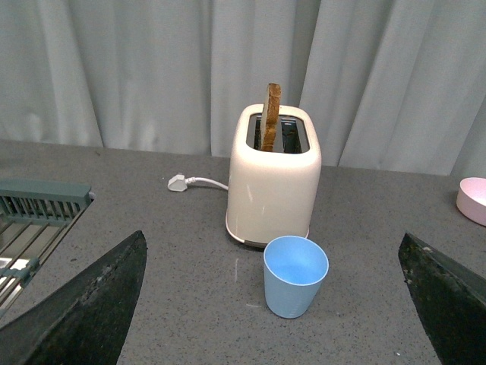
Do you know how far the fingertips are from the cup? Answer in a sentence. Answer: The cup is 0.327 m away.
